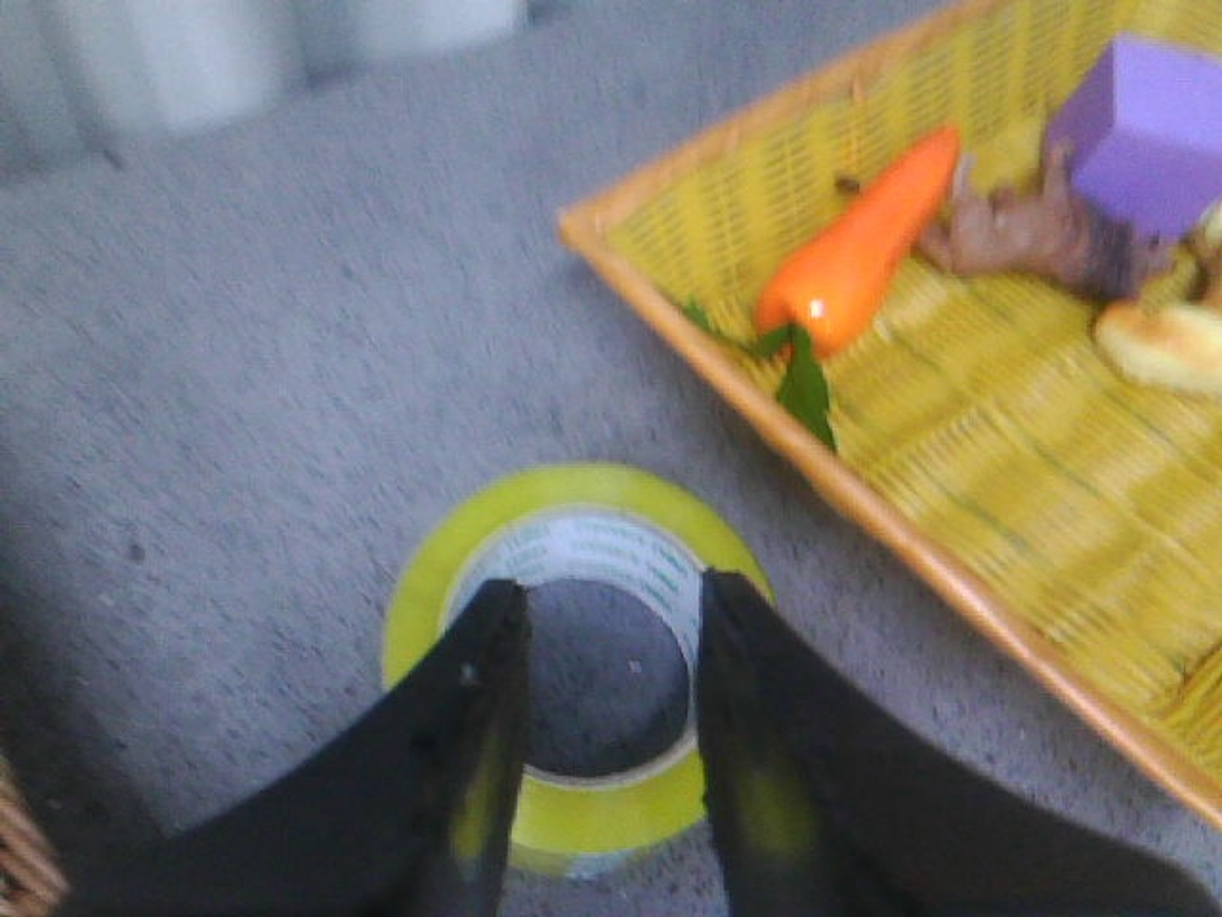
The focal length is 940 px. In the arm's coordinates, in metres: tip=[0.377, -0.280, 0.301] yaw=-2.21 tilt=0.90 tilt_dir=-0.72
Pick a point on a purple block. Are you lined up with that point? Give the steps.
Purple block: pixel (1144, 136)
Spot straight below the gripper: (529, 834)
Offset right in the image ≈ 0.232 m
Offset up in the image ≈ 0.267 m
Image right, in the arm's axes = (cos(yaw), sin(yaw)) = (cos(-2.21), sin(-2.21)) = (-0.597, -0.803)
Image up, in the arm's axes = (-sin(yaw), cos(yaw)) = (0.803, -0.597)
Move = offset right × image right + offset up × image up = 0.232 × (-0.597, -0.803) + 0.267 × (0.803, -0.597) = (0.076, -0.346) m
New position = tip + move = (0.377, -0.280) + (0.076, -0.346) = (0.453, -0.626) m
Distance to move = √(0.076² + (-0.346)²) = 0.354 m
Lined up (within 0.02 m)? 0.354 ≥ 0.02, so no
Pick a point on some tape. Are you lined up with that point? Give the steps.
Tape: pixel (575, 490)
Spot straight below the gripper: (529, 834)
Offset right in the image ≈ 0.008 m
Offset up in the image ≈ 0.095 m
Image right, in the arm's axes = (cos(yaw), sin(yaw)) = (cos(-2.21), sin(-2.21)) = (-0.597, -0.803)
Image up, in the arm's axes = (-sin(yaw), cos(yaw)) = (0.803, -0.597)
Move = offset right × image right + offset up × image up = 0.008 × (-0.597, -0.803) + 0.095 × (0.803, -0.597) = (0.072, -0.063) m
New position = tip + move = (0.377, -0.280) + (0.072, -0.063) = (0.449, -0.343) m
Distance to move = √(0.072² + (-0.063)²) = 0.096 m
Lined up (within 0.02 m)? 0.096 ≥ 0.02, so no
